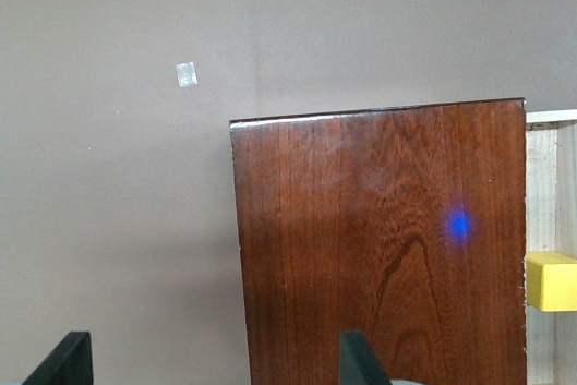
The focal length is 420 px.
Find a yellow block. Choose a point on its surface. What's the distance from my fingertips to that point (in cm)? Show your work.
Where the fingertips would meet: pixel (212, 348), depth ≈ 16.4 cm
Yellow block: pixel (554, 274), depth ≈ 42.0 cm
Forward = object depth - fingertip depth = 42.0 - 16.4 = 25.6 cm
Right of the fingertips ≈ 32.7 cm
Down from the fingertips ≈ 2.3 cm
Distance = √(forward² + right² + down²) = √(25.6² + 32.7² + 2.3²) = 41.6 cm
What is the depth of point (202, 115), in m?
0.570
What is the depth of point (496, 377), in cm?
38.8
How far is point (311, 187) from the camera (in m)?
0.369
